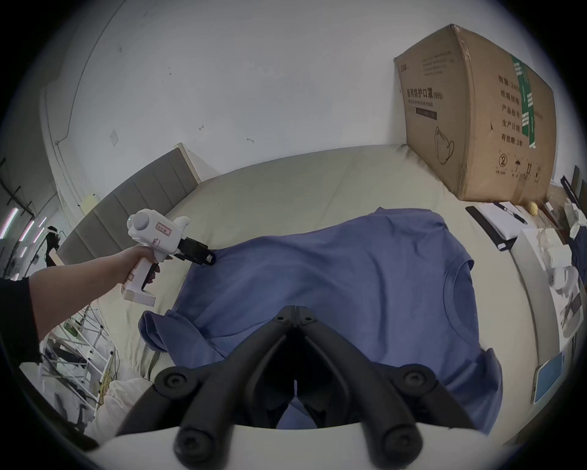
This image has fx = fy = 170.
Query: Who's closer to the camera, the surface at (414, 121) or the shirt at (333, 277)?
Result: The shirt at (333, 277).
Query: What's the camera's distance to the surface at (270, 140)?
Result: 0.956 m.
